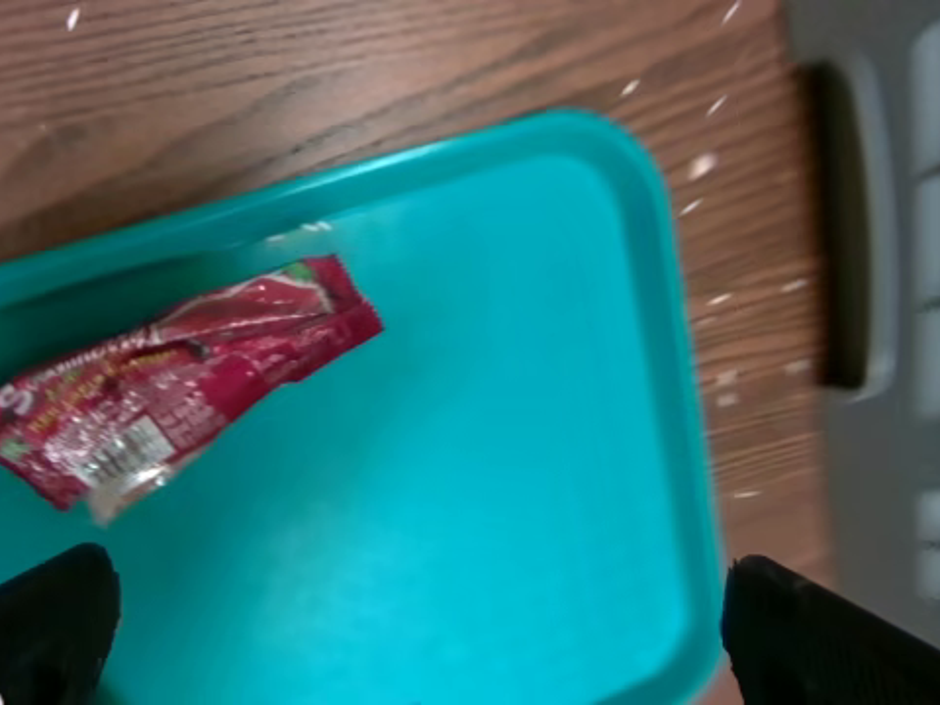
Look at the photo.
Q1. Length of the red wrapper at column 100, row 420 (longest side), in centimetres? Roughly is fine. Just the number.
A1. 13

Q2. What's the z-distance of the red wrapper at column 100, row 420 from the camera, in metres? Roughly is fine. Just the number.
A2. 0.21

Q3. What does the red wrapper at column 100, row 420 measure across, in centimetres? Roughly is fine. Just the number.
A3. 5

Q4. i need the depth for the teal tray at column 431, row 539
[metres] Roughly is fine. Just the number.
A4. 0.28

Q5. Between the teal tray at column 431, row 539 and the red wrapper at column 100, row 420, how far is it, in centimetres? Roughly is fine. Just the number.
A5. 14

